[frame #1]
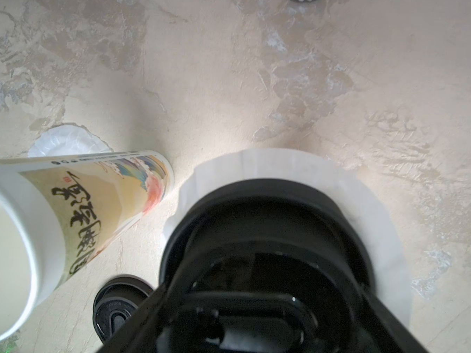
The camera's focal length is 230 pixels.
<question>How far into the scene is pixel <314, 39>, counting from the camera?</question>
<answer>~23.0 cm</answer>
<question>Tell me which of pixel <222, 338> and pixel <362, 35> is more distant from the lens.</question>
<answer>pixel <362, 35></answer>
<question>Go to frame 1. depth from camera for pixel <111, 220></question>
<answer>~17.6 cm</answer>
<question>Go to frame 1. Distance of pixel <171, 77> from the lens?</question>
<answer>~26.6 cm</answer>
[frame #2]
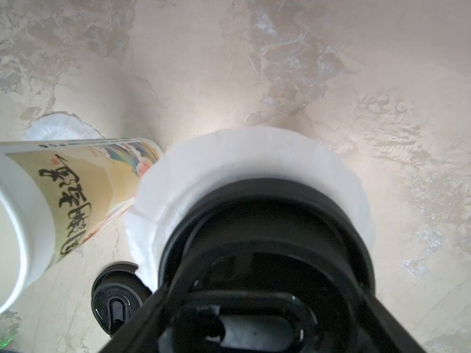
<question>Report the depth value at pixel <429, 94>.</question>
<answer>~21.9 cm</answer>
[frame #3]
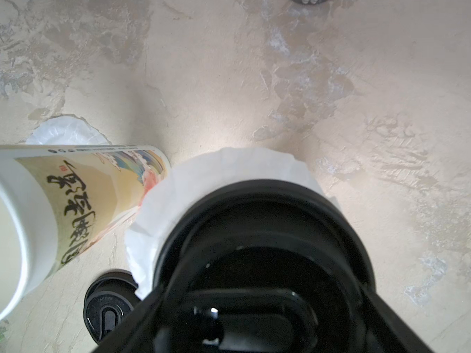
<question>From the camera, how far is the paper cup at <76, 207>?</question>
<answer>~15.1 cm</answer>
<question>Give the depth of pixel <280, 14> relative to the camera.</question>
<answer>~23.3 cm</answer>
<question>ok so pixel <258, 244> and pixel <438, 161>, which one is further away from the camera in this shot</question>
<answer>pixel <438, 161></answer>
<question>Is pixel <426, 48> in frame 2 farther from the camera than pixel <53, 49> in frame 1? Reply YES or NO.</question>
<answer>NO</answer>
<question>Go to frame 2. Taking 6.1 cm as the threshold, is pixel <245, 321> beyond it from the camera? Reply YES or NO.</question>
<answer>YES</answer>
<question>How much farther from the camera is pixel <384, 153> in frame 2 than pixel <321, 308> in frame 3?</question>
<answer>15.5 cm</answer>
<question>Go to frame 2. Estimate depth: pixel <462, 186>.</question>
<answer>~23.1 cm</answer>
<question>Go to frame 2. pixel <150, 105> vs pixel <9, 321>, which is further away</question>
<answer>pixel <9, 321></answer>
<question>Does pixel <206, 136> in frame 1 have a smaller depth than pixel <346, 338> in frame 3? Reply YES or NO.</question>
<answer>NO</answer>
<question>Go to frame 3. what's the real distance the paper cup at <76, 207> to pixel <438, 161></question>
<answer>~31.7 cm</answer>
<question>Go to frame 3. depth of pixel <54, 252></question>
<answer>~14.0 cm</answer>
